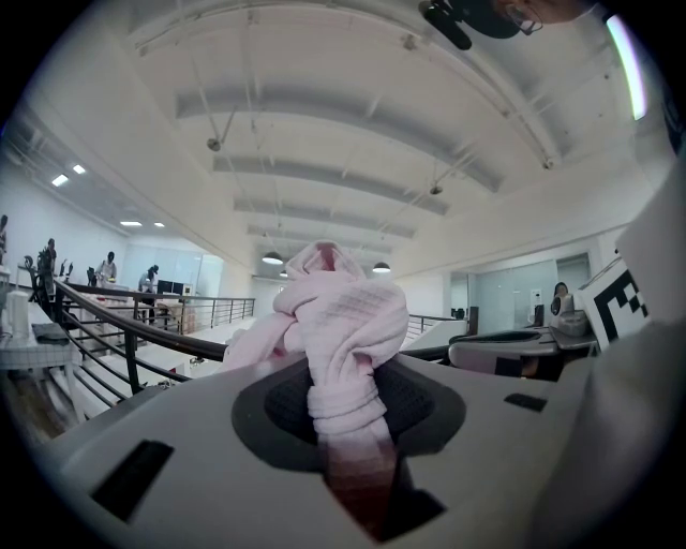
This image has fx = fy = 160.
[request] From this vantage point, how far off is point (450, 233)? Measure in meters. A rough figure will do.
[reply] Depth: 3.80 m.
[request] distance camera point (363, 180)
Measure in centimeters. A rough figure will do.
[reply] The depth is 315 cm.
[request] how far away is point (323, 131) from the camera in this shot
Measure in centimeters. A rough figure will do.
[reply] Roughly 204 cm.
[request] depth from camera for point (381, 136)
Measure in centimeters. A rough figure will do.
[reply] Approximately 181 cm.
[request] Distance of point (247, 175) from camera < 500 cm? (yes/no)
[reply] Yes
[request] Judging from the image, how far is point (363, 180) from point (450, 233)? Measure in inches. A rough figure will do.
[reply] Approximately 105 in.
